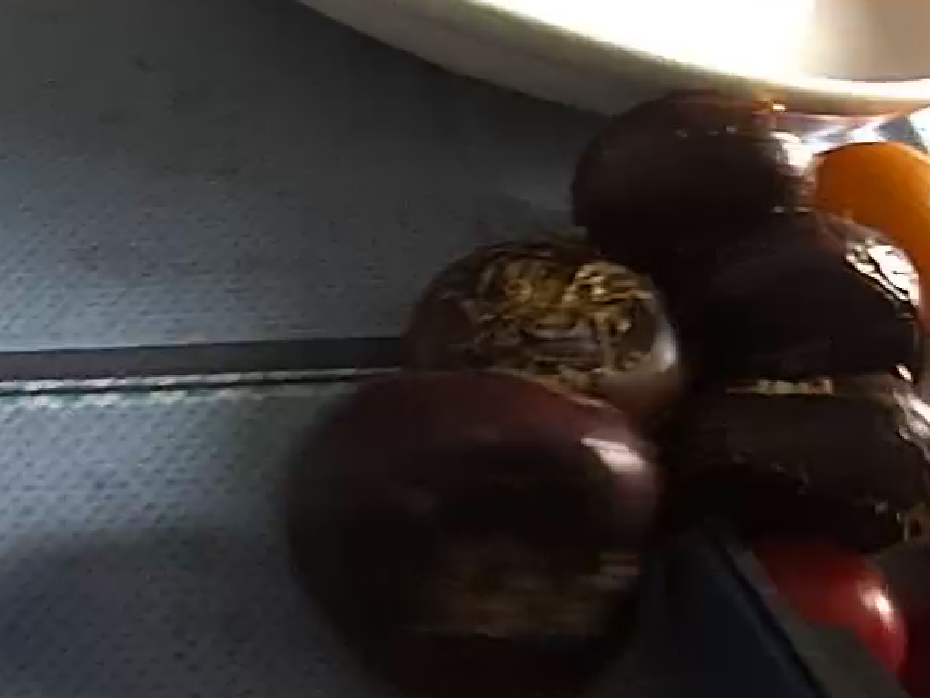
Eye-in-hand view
Query: If the robot shifts sideways to the camera's right, does it go away from or toward the red apple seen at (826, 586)?
Result: Toward.
Query: If you were aiming the camera, would you swing it left or right to put the red apple dead centre?
Result: Right.
